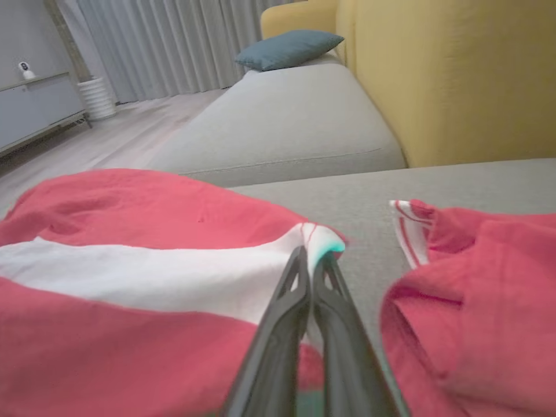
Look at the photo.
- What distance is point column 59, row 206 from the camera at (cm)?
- 20.1 centimetres.
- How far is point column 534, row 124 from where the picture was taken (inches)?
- 15.6 inches.
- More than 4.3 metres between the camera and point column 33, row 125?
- No.
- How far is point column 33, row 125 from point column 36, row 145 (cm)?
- 48.0 centimetres.
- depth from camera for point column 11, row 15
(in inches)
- 101.2 inches.
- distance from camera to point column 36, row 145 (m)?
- 2.737 metres.
